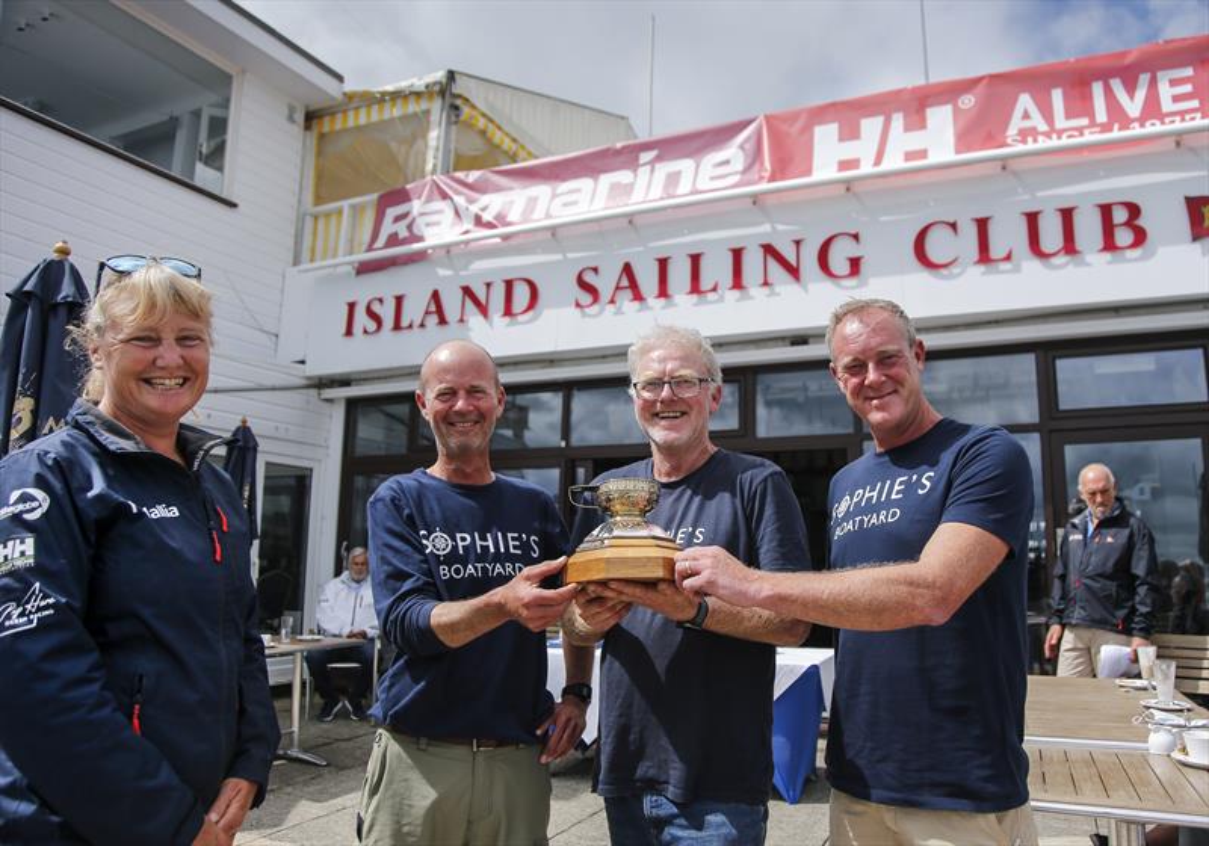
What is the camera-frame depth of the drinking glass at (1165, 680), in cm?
324.8
